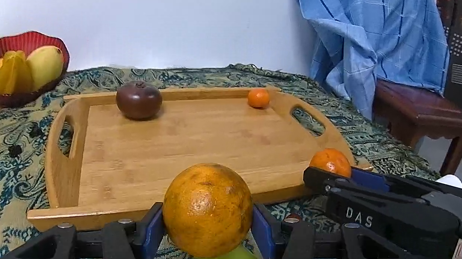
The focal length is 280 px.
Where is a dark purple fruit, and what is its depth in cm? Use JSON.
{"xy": [138, 99], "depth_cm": 36.6}
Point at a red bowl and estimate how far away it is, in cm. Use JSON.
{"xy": [29, 40], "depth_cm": 52.5}
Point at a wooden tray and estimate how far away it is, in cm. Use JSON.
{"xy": [121, 164], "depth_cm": 29.8}
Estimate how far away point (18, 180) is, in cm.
25.7
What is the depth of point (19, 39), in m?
0.515
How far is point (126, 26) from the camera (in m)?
0.690
